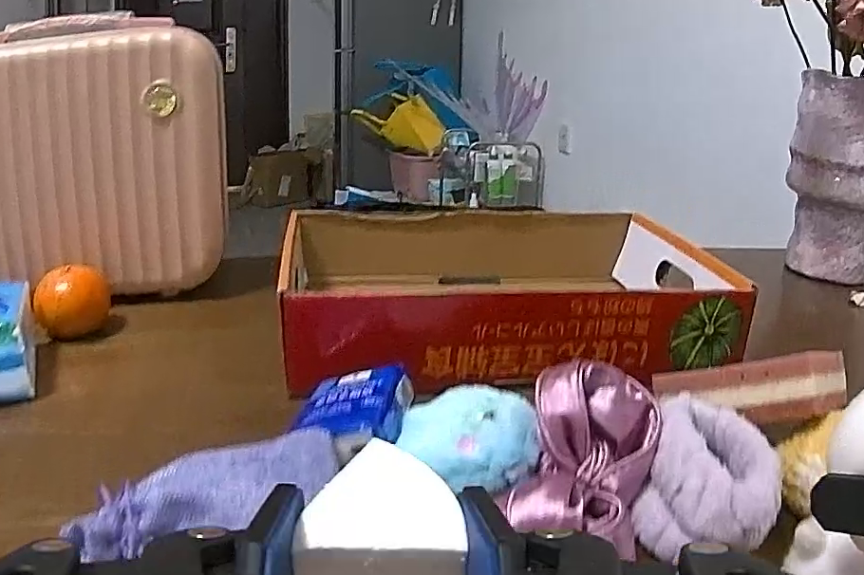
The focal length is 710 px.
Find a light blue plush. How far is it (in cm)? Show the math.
Location: (468, 441)
Endpoints: (397, 439), (539, 439)
Span in pixels = 539 - 397 = 142 px
True span ≈ 7.1 cm
Distance = focal length * true span / span in pixels = 710 * 7.1 / 142 = 35.5 cm
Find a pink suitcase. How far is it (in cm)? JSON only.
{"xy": [60, 158], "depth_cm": 54.0}
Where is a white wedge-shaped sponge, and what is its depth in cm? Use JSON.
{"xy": [381, 526], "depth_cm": 13.3}
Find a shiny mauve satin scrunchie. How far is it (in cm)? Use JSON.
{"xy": [587, 452], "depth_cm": 31.5}
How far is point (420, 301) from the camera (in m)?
0.426
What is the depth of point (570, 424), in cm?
31.2
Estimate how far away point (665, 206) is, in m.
1.489
